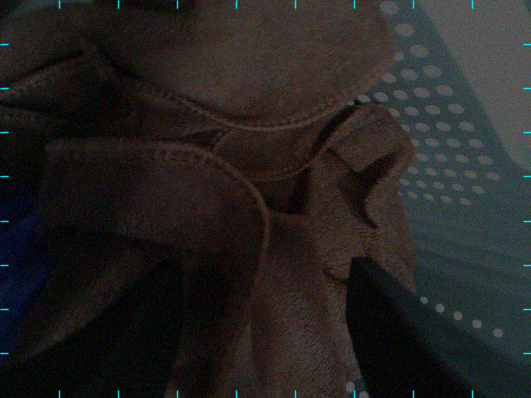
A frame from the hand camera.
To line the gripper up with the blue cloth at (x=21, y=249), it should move 7 cm left and 1 cm up.
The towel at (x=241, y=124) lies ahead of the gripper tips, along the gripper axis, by 4 cm.
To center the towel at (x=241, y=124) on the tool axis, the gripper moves 1 cm left and 4 cm up.
